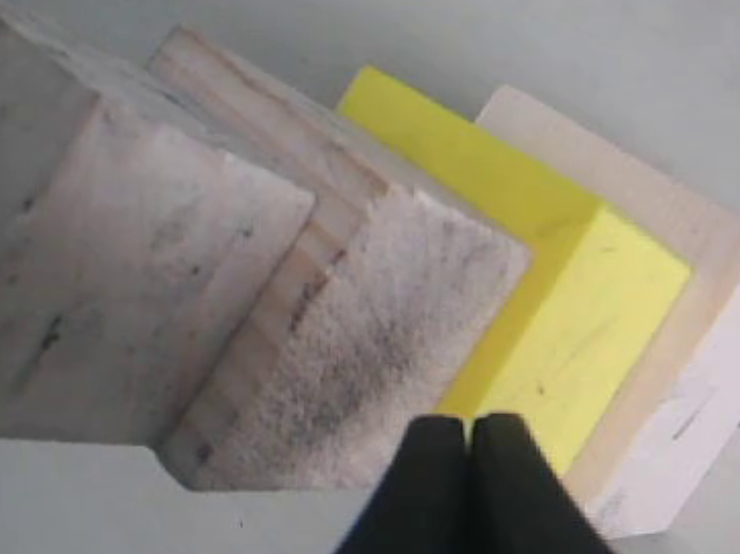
The top cube at x=54, y=253 lies at a distance from pixel x=543, y=129 of about 15.7 cm.
The camera's distance to the top cube at x=54, y=253 comes out to 10.8 cm.
Pixel x=610, y=349 appears at a camera distance of 20.2 cm.
The camera is separated from pixel x=543, y=129 by 24.2 cm.
In this image, the depth of pixel x=280, y=275 is roughly 13.3 cm.
Straight-line distance, pixel x=276, y=522 to pixel x=414, y=506: 27.8 cm.
